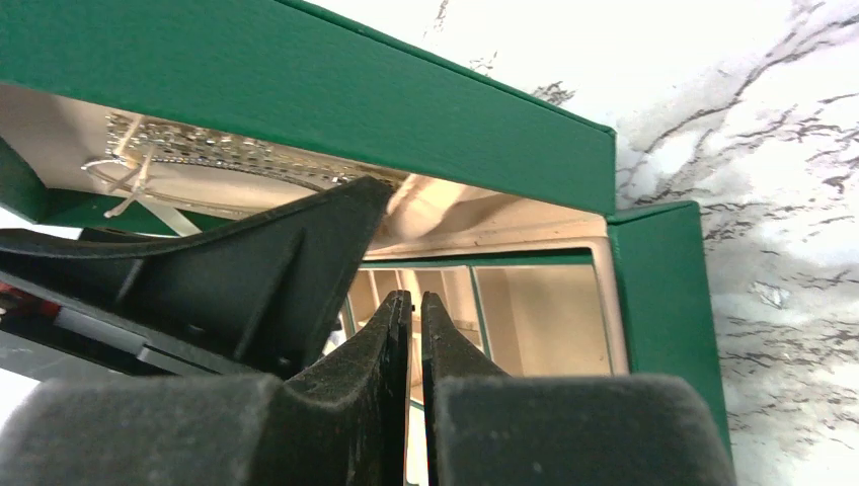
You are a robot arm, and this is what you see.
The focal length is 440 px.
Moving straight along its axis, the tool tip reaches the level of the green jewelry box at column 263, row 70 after 0.008 meters.
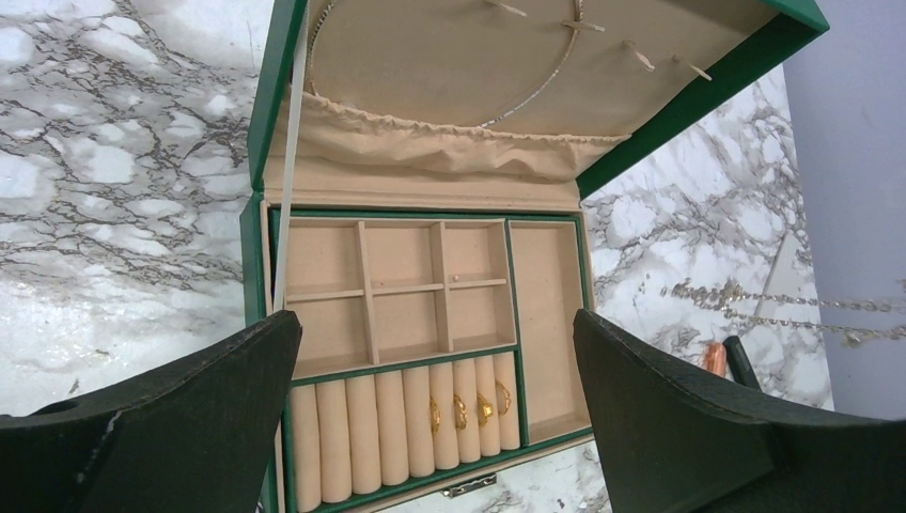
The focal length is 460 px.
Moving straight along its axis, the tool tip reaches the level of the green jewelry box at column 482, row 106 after 0.131 meters.
